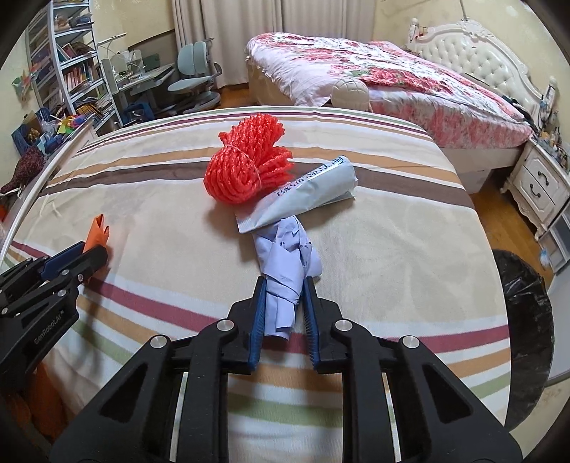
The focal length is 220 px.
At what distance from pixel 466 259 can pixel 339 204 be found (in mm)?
119

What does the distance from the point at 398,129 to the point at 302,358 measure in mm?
304

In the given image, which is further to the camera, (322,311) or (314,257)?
(314,257)

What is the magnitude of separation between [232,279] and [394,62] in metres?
1.22

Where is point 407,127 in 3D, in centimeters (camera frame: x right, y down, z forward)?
(18.5, -15.6, 27.0)

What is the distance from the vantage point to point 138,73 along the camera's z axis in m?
1.47

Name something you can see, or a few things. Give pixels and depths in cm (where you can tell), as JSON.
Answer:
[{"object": "grey foil pouch", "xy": [306, 196], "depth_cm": 14.3}, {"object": "black-lined bin", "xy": [524, 321]}, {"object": "red foam net", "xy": [242, 171]}]

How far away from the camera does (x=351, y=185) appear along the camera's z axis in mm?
154

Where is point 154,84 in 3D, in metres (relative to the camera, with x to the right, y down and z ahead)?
(-1.134, -1.258, 1.334)

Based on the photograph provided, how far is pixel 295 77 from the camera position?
51.5 centimetres

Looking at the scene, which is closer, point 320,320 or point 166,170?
point 320,320

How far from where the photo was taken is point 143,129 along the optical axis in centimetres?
31.5

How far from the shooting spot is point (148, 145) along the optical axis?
10.37 inches

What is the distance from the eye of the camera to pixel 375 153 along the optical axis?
8.52 inches

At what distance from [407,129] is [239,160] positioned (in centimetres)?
26.5

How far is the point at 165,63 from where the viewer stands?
5.701 ft

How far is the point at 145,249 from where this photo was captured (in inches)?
5.88

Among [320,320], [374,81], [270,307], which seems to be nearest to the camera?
[320,320]
